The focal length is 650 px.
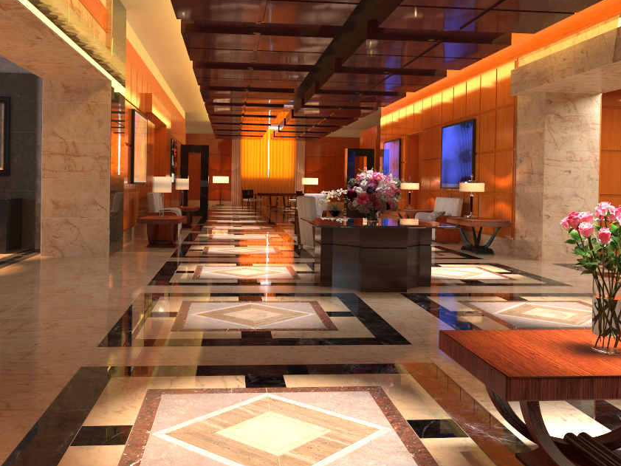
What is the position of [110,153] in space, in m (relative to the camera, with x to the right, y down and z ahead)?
(-3.12, -1.23, 10.07)

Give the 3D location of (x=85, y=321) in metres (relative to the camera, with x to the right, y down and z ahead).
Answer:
(-1.89, 0.74, 5.49)

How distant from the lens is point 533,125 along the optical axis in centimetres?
1095

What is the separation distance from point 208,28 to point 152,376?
20.5 feet

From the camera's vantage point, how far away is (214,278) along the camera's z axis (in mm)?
8137

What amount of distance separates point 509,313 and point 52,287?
480 cm

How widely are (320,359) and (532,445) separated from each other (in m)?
1.69

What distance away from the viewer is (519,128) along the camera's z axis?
37.7 feet

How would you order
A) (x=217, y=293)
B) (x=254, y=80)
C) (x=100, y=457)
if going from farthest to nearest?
(x=254, y=80) → (x=217, y=293) → (x=100, y=457)

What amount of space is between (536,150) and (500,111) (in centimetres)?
159

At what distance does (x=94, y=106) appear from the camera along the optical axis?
998 cm

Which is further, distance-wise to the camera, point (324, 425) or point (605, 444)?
point (324, 425)

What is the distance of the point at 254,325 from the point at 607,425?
2.88 m

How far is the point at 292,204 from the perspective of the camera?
34828 millimetres

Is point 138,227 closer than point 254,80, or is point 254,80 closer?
point 254,80

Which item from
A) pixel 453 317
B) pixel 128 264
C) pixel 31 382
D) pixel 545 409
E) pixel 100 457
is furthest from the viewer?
pixel 128 264

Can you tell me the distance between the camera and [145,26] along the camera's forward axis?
487 inches

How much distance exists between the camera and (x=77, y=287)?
7.20m

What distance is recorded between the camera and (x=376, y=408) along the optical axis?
3540mm

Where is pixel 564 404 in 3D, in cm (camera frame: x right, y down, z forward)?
(139, 93, 369)

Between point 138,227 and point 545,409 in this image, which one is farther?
point 138,227

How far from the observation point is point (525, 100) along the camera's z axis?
1124 centimetres

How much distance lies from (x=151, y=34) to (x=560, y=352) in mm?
12065
